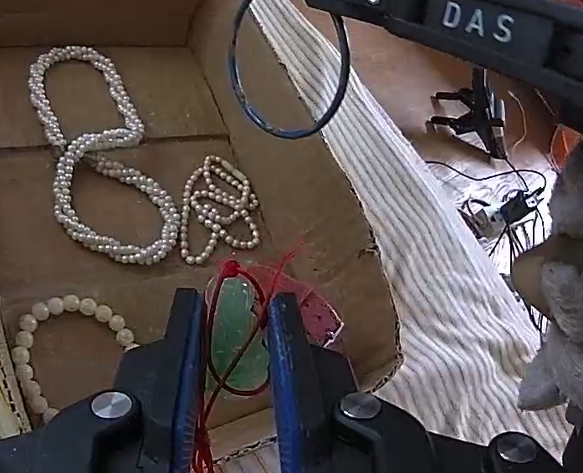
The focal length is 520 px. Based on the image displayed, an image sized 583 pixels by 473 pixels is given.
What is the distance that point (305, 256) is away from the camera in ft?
0.925

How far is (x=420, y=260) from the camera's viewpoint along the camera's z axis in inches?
13.96

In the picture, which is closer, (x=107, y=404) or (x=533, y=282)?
(x=107, y=404)

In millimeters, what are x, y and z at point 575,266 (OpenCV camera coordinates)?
(77, 10, 125)

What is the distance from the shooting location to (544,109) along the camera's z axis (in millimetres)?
1527

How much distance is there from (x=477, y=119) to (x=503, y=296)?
0.766m

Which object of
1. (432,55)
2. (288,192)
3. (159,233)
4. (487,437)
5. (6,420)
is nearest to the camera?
(6,420)

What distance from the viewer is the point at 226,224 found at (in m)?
0.281

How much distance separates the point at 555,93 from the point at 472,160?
3.522 ft

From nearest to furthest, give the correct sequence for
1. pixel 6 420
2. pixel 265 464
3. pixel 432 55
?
1. pixel 6 420
2. pixel 265 464
3. pixel 432 55

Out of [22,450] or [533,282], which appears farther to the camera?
[533,282]

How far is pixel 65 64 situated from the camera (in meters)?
0.275

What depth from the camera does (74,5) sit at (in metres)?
0.263

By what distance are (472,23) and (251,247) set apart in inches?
7.95

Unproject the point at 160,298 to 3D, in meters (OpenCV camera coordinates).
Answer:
(-0.062, 0.031, 0.242)

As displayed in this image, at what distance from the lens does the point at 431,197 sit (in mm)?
387

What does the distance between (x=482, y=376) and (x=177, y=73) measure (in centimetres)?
28.9

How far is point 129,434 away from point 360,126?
0.345 m

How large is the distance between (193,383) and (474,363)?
0.926 feet

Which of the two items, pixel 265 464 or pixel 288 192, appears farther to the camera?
pixel 288 192

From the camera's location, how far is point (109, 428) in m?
0.076

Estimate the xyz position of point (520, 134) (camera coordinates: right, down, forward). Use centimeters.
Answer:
(64.1, -26.3, 131.1)

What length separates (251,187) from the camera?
30.5 cm
